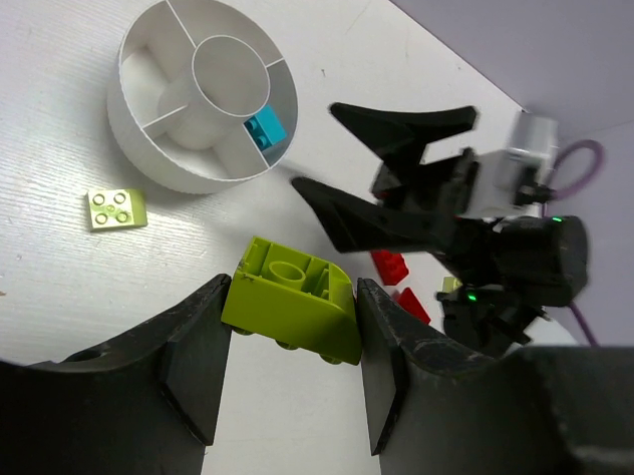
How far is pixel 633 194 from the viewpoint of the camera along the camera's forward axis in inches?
29.81

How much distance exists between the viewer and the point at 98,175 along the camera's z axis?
33.8 cm

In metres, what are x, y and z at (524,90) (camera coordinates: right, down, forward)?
(0.391, -0.277, 0.746)

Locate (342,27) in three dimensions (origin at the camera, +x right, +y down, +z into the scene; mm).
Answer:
(34, -280, 524)

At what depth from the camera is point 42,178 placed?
314mm

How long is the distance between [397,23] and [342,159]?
254 mm

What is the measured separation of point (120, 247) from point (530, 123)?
0.336 metres

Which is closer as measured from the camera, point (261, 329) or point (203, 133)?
point (261, 329)

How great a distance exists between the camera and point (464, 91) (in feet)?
2.237

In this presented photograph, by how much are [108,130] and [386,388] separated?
0.352m

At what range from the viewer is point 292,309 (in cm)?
11.9

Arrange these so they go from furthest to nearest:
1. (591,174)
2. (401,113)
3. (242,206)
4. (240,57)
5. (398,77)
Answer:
(591,174) → (398,77) → (242,206) → (401,113) → (240,57)

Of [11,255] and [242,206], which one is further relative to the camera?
[242,206]

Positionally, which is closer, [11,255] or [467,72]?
[11,255]

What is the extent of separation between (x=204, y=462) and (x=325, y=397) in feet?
1.234

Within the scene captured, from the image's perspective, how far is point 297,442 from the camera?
43.1 centimetres

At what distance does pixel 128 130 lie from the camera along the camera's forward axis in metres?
0.286

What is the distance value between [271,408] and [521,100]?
0.733m

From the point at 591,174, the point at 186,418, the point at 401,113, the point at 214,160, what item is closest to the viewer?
the point at 186,418

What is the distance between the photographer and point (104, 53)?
34.9 centimetres

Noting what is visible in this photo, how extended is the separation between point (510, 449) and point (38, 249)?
0.361 meters

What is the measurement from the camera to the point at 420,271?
57.4 centimetres

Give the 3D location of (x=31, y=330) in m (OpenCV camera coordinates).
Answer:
(-0.224, 0.073, 0.301)
